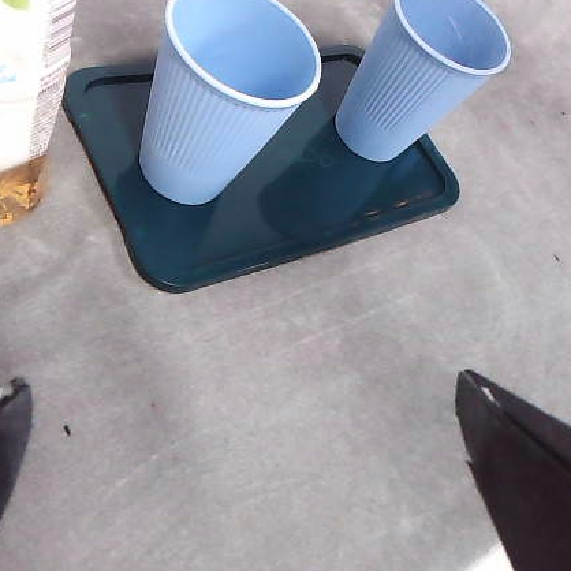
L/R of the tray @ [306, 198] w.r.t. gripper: right
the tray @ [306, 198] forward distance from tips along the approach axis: 12 in
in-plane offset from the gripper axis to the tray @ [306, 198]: right: 2 in and down: 2 in
